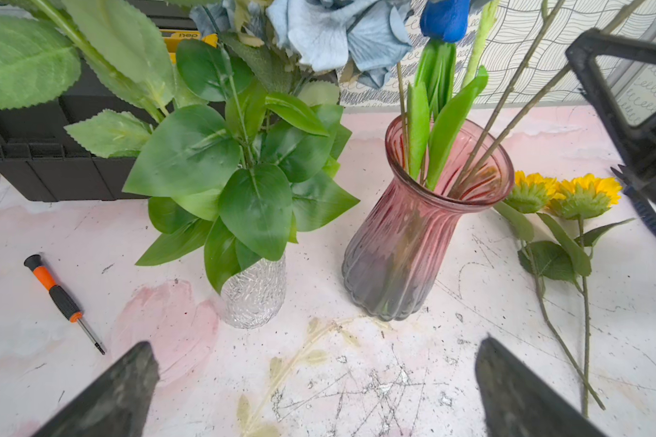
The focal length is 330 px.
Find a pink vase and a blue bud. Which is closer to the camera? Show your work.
Pink vase: at (395, 251), depth ≈ 29.8 cm
Blue bud: at (443, 21), depth ≈ 22.5 cm
Depths: 22.5 < 29.8
Answer: blue bud
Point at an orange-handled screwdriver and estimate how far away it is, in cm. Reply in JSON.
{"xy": [62, 300], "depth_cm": 34.8}
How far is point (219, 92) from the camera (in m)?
0.193
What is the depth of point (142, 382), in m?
0.087
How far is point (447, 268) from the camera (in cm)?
43.4
